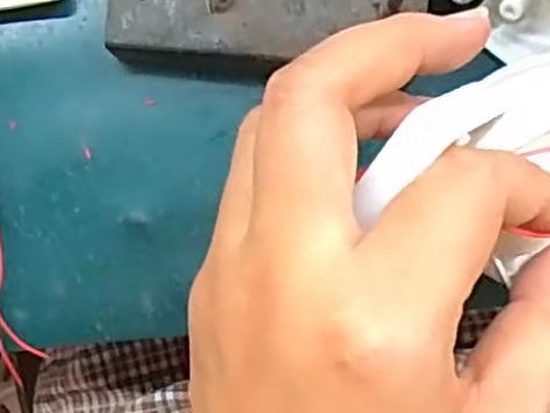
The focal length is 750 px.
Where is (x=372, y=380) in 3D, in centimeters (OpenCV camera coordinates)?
(1.9, 3.5, 15.4)

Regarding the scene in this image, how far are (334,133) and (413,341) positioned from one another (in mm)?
46

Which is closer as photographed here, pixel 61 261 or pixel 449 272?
pixel 449 272

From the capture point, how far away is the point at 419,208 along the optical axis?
0.540 feet

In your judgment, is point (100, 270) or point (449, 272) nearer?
point (449, 272)

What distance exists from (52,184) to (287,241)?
150 millimetres

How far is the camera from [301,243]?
0.17 metres

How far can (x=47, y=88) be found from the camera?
0.28m

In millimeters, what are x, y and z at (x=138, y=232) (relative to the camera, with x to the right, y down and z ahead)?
(-53, 10, 285)

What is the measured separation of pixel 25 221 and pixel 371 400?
7.00 inches

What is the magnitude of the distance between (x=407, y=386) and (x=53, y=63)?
19.5 centimetres

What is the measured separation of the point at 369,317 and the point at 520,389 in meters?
0.05

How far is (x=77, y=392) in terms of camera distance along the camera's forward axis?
0.41 metres

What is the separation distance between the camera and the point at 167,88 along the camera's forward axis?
11.20 inches

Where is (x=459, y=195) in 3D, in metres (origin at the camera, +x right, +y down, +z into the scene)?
(0.038, -0.002, 0.167)

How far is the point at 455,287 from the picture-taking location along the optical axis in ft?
0.53

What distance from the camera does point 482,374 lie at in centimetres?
18.1

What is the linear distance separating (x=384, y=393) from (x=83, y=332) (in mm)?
163

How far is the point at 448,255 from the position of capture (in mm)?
162

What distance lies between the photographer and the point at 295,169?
0.17 m
